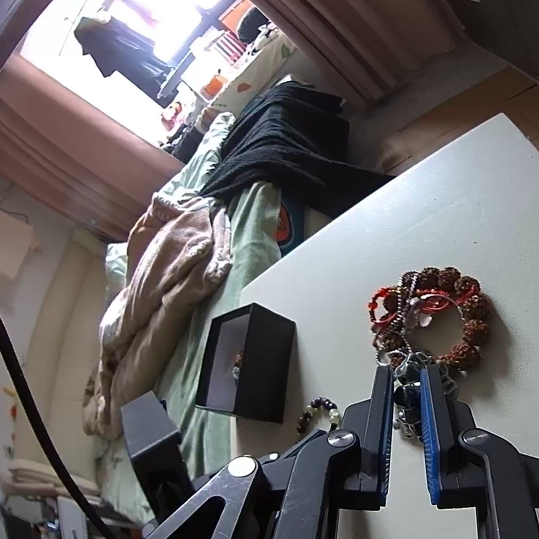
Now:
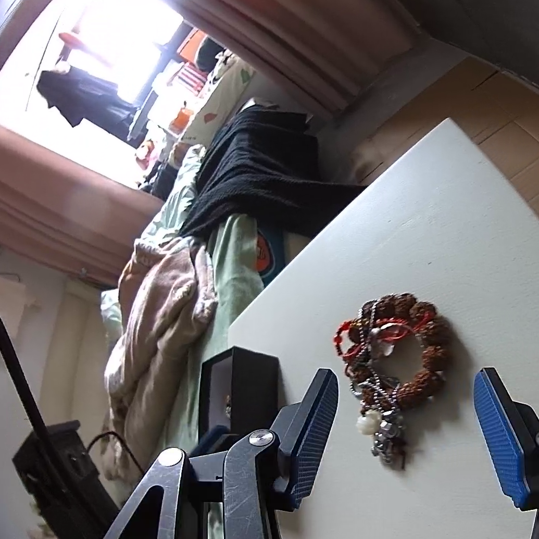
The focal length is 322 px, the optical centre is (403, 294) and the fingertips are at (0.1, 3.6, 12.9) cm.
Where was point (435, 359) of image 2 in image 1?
[476, 333]
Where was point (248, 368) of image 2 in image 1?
[264, 328]
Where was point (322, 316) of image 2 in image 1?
[348, 285]
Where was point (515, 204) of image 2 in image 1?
out of view
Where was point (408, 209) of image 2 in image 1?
[453, 191]
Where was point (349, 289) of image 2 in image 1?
[382, 261]
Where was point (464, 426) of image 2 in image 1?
[497, 404]
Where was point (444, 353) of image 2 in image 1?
[486, 328]
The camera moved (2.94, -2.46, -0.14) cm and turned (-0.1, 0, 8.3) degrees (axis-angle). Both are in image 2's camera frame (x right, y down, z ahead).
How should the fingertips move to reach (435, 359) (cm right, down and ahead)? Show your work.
In image 1: (476, 333)
Lens distortion: small
Without the rotation = (476, 333) rotated by (0.1, 0, -8.3) degrees = (481, 321)
Disparity in x = 481 - 435 = 46 px
Pixels from centre = 481 - 403 = 78 px
Depth = (focal length * move right - pixels from centre * move ahead) / disparity = (322 * 2.94 - 78 * (-0.14)) / 46 = (946.68 - (-10.92)) / 46 = 957.6 / 46 = 20.8 cm
Right of the camera = (x - centre x) * depth / focal length = (435 - 403) * 20.8 / 322 = 2.1 cm
Down from the camera = (y - centre y) * depth / focal length = (359 - 294) * 20.8 / 322 = 4.2 cm
From the fingertips = (right, down, depth) - fingertips = (2.1, 4.2, 20.8) - (0.1, 3.6, 12.9) = (2.0, 0.6, 7.9) cm
Between the fingers? no
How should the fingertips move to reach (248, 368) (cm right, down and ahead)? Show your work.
In image 1: (264, 328)
Lens distortion: too large to triangulate
Depth ~ 30.5 cm
Right of the camera ~ -16.4 cm
Down from the camera ~ 7.8 cm
From the fingertips = (right, down, depth) - fingertips = (-16.4, 7.8, 30.5) - (0.1, 3.6, 12.9) = (-16.5, 4.2, 17.6) cm
Between the fingers? no
